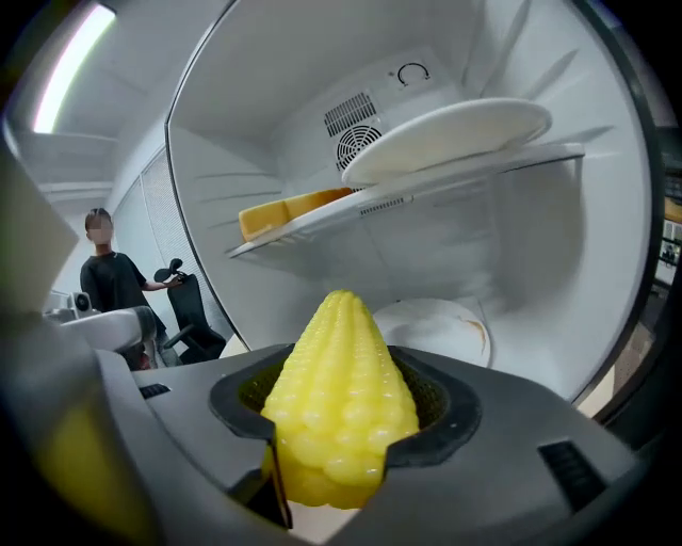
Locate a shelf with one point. (428, 177)
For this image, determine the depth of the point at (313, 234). Around 330 mm
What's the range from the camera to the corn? Around 63 mm
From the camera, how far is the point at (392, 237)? Around 254 mm
